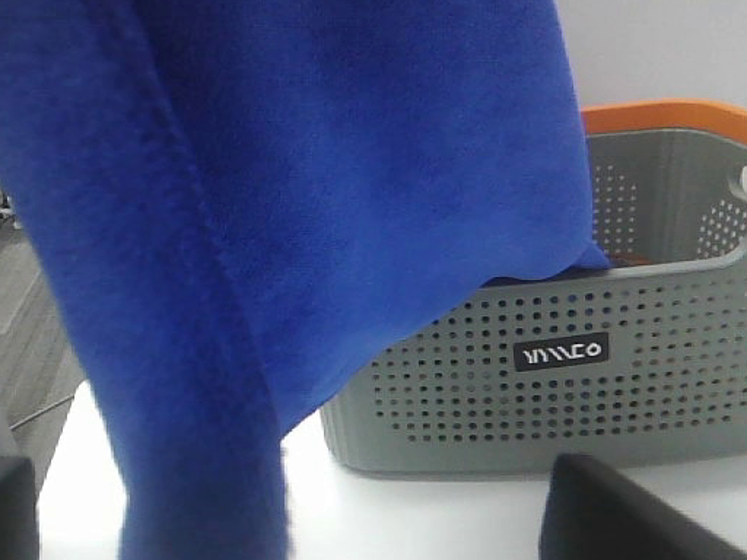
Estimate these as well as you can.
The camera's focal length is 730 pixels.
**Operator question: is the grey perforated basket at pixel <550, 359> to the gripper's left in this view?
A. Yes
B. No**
B. No

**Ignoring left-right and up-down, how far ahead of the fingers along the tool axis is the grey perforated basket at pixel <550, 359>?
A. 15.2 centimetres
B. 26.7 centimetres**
B. 26.7 centimetres

